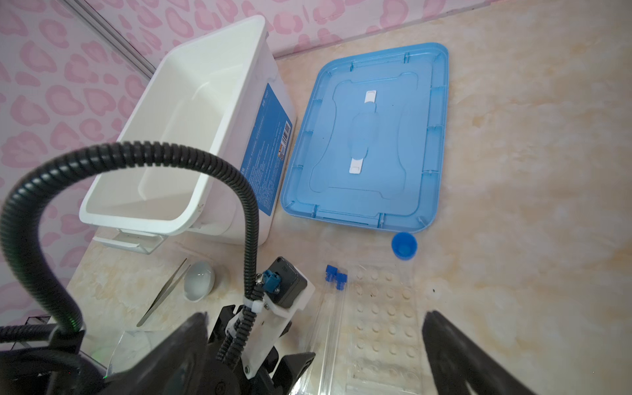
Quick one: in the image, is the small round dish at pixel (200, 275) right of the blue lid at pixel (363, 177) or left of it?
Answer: Left
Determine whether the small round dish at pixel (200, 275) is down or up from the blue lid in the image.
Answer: Down
